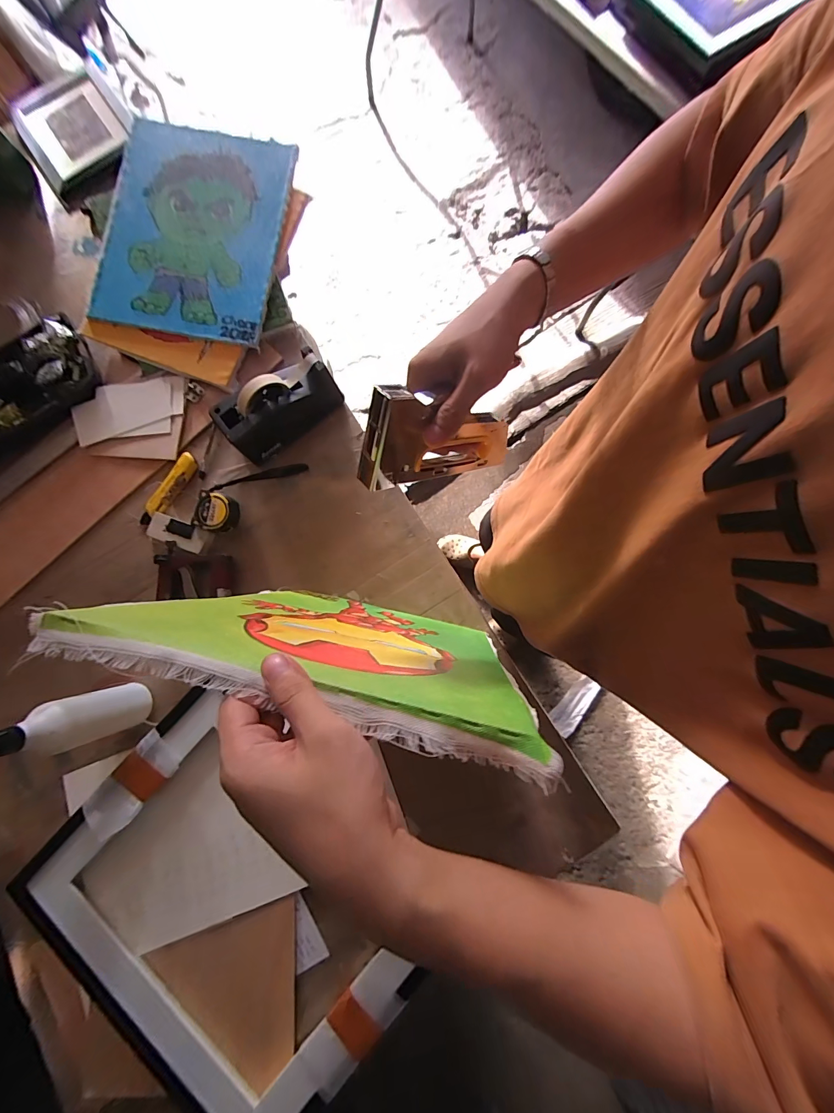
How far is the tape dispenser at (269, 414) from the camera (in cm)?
64.1
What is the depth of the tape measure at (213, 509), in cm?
65.8
